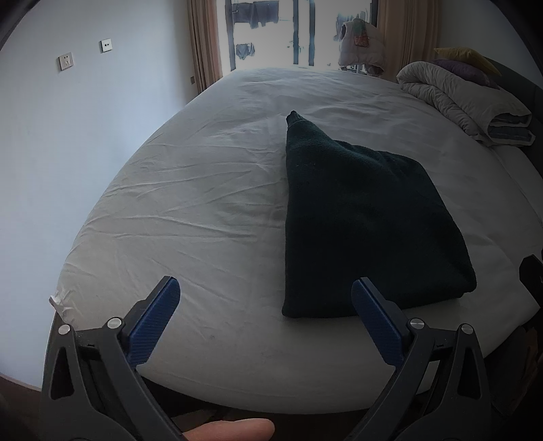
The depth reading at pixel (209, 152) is 340 mm.
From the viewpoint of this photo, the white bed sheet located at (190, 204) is 264 mm away.
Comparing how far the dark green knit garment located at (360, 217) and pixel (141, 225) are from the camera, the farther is pixel (141, 225).
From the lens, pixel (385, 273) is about 174 mm away.
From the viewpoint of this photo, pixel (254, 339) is 159 mm away.
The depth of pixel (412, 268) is 176 mm.
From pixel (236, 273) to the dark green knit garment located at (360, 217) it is 138 mm.
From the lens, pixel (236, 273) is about 203 mm away.
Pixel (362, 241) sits 189 mm from the camera.
